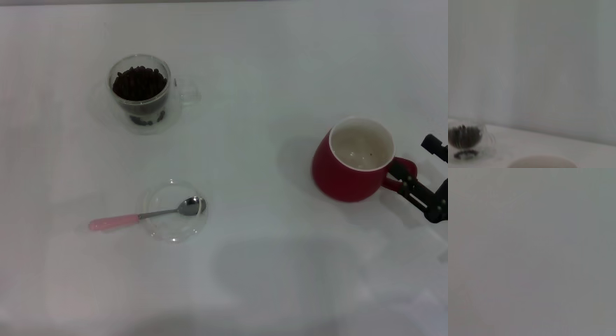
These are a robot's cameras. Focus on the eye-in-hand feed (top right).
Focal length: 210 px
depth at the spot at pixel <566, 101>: 59.3 centimetres
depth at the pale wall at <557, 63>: 59.1 centimetres
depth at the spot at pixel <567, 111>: 59.4 centimetres
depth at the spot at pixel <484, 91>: 73.9 centimetres
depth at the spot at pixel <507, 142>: 58.5 centimetres
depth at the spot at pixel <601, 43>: 52.8 centimetres
